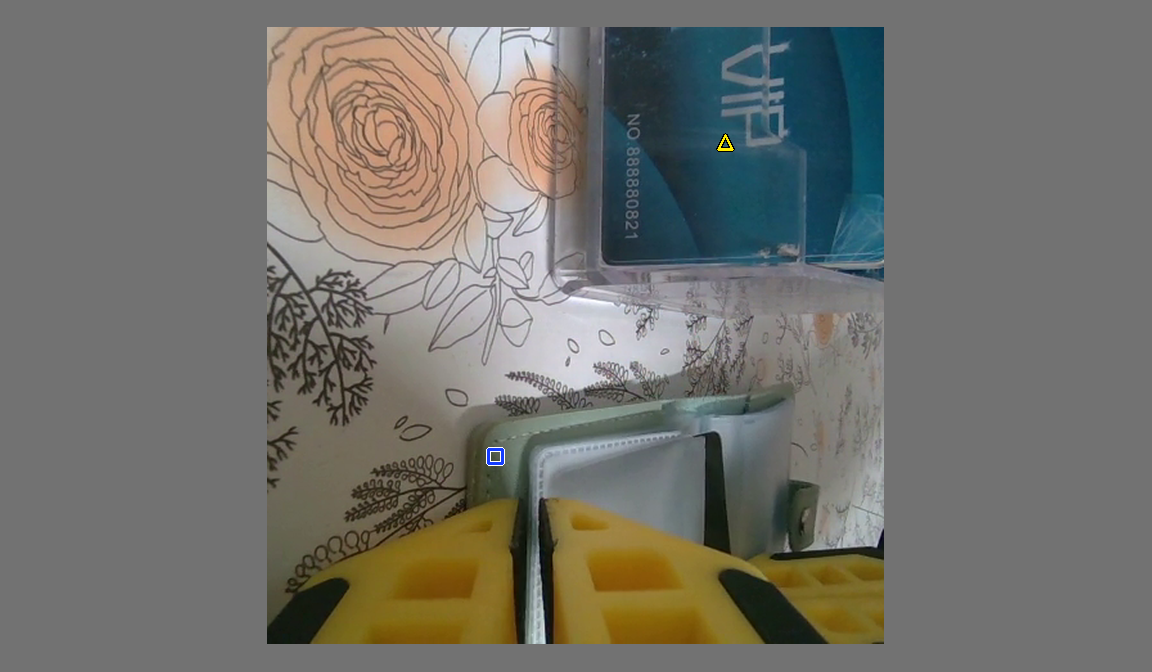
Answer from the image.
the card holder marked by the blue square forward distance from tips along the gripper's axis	0.007 m
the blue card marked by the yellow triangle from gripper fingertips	0.082 m
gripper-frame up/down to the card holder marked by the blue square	0.009 m up
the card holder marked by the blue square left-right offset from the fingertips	0.007 m left
